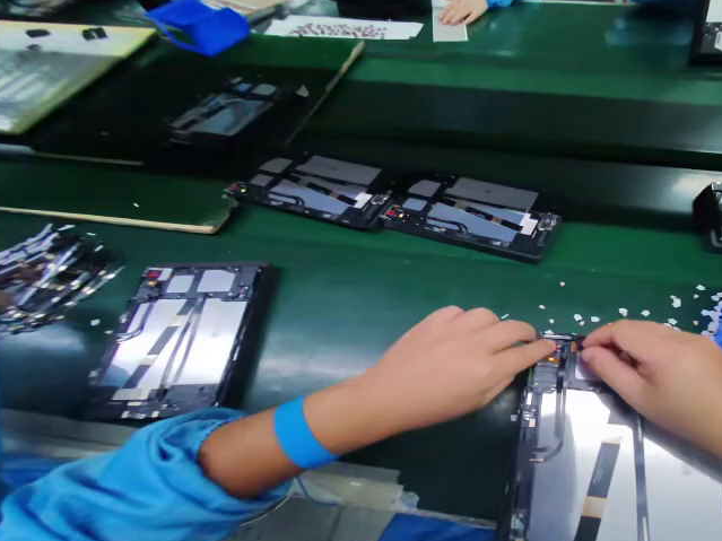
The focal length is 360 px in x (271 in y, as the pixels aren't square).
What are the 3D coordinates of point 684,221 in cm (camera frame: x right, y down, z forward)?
(48.5, -11.2, 43.8)

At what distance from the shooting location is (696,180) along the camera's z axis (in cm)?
46.1

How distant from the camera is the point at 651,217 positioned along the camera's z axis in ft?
1.50

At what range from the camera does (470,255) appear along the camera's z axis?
1.609 feet

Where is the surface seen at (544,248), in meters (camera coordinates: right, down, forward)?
(0.245, -0.045, 0.453)

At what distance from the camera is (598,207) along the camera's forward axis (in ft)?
1.60

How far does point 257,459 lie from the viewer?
0.800ft

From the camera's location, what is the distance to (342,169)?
64.9cm

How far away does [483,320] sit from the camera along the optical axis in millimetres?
244

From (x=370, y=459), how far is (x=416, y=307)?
1.014ft

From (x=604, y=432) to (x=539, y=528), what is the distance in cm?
9.5

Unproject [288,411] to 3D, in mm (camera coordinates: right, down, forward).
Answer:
(-46, 125, 260)

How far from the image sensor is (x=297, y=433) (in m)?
0.25

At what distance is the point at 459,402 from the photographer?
22.3cm

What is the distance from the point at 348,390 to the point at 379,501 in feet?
0.73

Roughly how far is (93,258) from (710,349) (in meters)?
0.78

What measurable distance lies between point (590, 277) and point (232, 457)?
17.26 inches

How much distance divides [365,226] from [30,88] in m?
0.79
